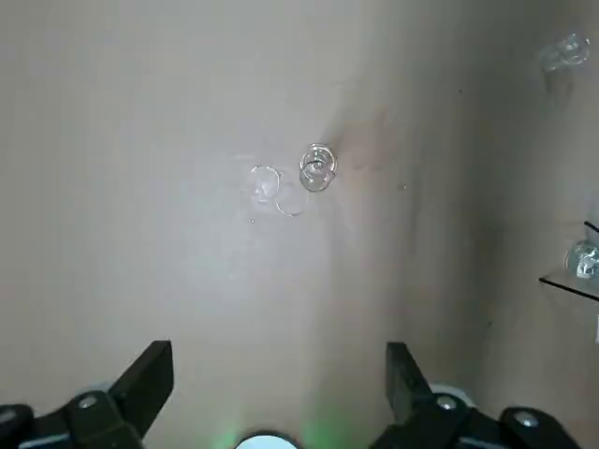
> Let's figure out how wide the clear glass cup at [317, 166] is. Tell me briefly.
About 5.7cm, judging by the image.
